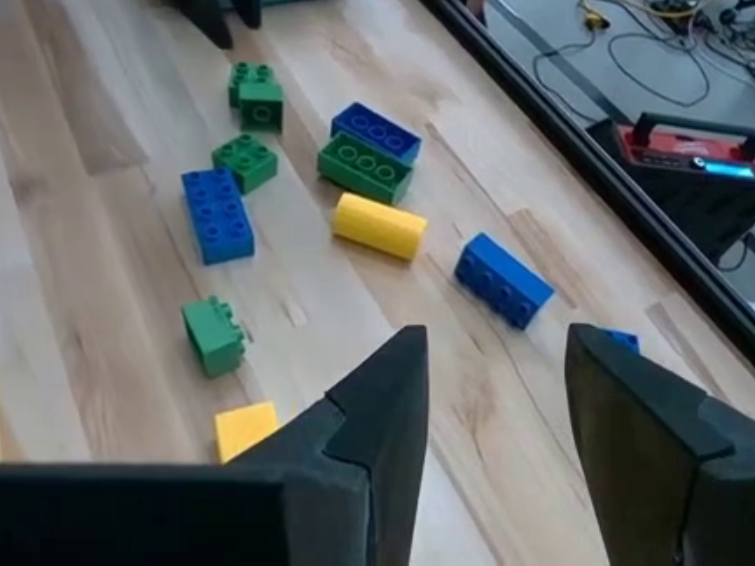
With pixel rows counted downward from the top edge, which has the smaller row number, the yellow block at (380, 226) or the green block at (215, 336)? the yellow block
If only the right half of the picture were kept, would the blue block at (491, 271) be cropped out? no
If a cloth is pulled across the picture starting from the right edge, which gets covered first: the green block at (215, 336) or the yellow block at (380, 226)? the yellow block
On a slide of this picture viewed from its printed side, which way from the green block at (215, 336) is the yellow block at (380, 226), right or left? right
